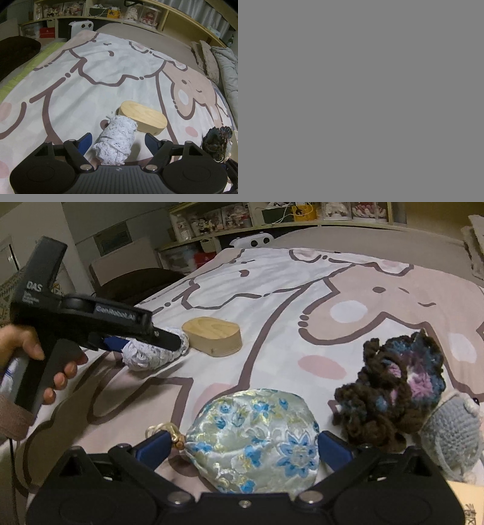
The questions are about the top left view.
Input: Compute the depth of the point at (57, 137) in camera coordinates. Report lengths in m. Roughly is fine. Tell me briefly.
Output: The z-distance from the camera to the point at (57, 137) is 0.14 m.
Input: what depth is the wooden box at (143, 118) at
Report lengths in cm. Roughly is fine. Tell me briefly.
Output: The camera sees the wooden box at (143, 118) at a depth of 18 cm.
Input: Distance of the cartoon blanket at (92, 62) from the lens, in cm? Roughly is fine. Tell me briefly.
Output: The camera sees the cartoon blanket at (92, 62) at a depth of 27 cm.
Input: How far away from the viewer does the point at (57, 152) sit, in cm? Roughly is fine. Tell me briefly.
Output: Along the camera's viewing axis, the point at (57, 152) is 8 cm out.
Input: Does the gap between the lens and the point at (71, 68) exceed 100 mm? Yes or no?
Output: yes
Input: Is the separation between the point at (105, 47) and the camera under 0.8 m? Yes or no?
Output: yes
